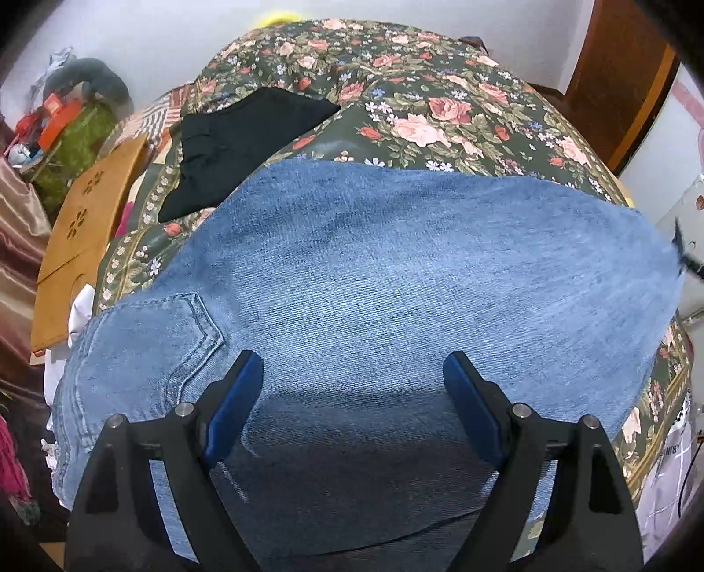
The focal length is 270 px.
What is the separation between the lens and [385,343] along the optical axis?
12.1 cm

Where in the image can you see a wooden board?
(88,238)

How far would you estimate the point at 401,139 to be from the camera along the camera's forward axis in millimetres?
228

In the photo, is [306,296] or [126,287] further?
[126,287]

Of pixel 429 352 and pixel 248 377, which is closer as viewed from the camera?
pixel 248 377

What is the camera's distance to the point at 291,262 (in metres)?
0.144

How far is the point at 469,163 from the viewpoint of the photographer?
0.728 feet

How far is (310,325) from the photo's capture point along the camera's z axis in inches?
4.97

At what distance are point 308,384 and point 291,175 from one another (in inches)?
5.02

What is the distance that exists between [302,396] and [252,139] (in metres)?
0.353

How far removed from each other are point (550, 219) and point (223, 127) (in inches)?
17.79

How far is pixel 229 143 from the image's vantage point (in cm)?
32.6

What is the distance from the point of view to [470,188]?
17.5 centimetres

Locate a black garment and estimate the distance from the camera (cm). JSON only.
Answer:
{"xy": [237, 141], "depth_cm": 32.8}

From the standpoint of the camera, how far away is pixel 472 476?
3.44 inches

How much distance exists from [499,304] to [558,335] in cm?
4.5

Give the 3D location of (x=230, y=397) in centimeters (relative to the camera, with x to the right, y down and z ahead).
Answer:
(-4.0, 3.7, 7.6)

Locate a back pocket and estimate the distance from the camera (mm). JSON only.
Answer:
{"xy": [176, 334], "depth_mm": 132}

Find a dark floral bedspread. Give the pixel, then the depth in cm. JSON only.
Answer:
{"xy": [440, 101], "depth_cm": 26.1}

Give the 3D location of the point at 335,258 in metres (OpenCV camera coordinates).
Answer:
(-0.009, -0.013, 0.143)

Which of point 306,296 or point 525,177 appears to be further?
point 525,177
